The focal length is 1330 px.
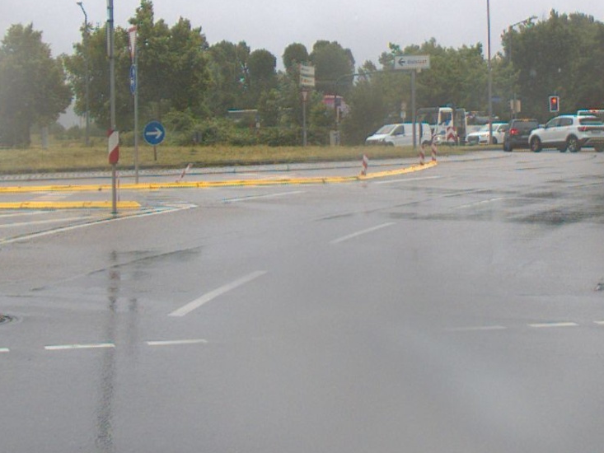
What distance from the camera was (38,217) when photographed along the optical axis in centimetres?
2055

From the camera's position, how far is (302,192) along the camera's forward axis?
25445 millimetres

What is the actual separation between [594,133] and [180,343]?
51.2 m

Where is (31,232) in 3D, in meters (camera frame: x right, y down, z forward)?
(-3.57, 0.07, 17.78)

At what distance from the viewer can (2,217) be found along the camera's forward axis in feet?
66.3

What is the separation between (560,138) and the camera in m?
59.2

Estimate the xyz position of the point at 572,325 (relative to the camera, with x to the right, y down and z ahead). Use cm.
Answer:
(207, 72, 1020)

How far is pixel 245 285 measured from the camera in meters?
12.3

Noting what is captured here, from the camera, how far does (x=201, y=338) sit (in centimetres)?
904

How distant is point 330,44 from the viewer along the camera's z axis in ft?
149

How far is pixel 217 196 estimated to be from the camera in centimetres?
2448

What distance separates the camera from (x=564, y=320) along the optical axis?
397 inches

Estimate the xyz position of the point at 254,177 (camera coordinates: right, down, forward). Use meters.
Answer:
(-1.12, -1.10, 31.16)
